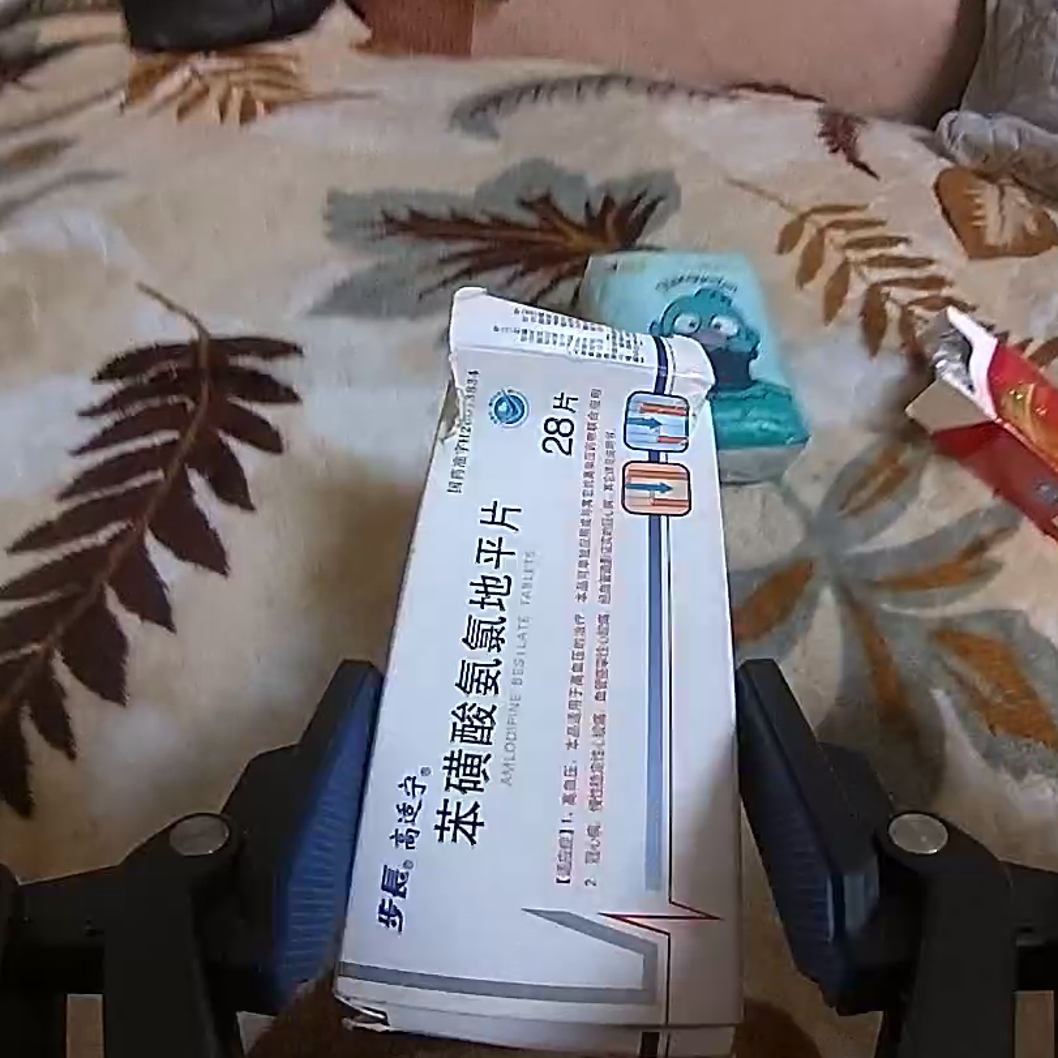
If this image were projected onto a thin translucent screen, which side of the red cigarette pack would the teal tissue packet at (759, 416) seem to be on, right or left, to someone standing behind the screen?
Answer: right
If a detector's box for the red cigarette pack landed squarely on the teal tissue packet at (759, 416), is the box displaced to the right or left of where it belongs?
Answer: left
